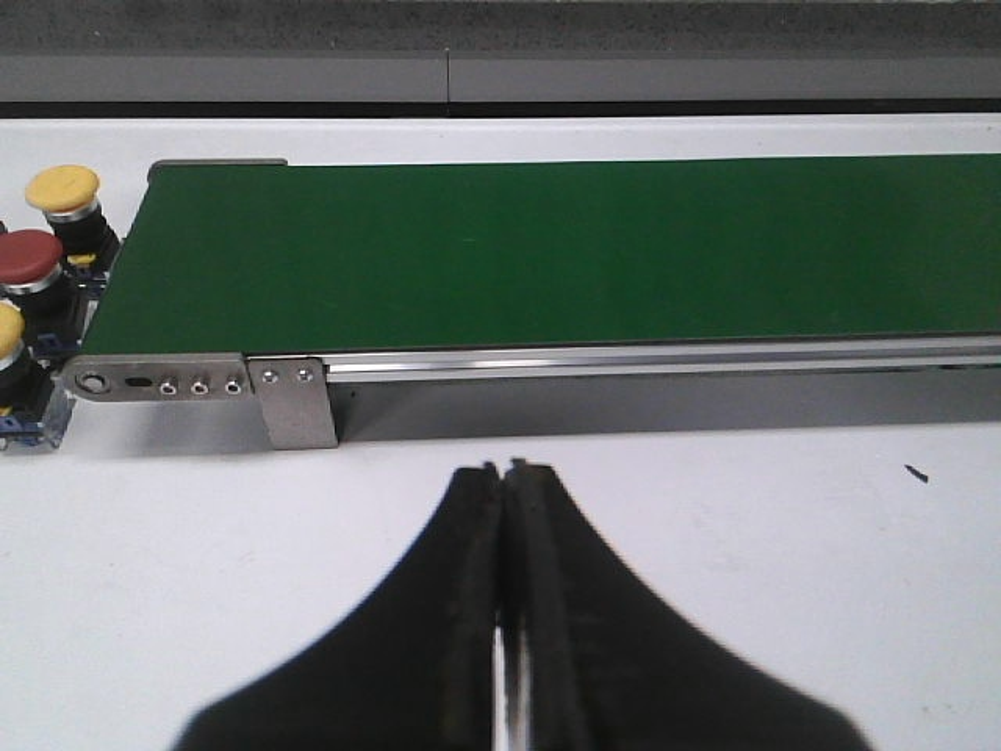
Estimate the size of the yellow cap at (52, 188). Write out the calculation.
True size ≈ 3.7 cm
Edges: (27, 188), (97, 188)
Size in the image = 97 - 27 = 70 px
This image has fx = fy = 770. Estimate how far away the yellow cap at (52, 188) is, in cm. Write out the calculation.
Distance = focal length · true size / size in the image = 770 · 3.7 / 70 = 40.7 cm
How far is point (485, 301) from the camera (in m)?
0.378
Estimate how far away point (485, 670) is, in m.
0.074
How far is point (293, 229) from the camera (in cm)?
41.2
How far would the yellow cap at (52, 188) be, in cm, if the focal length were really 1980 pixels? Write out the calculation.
Distance = focal length · true size / size in the image = 1980 · 3.7 / 70 = 104.7 cm
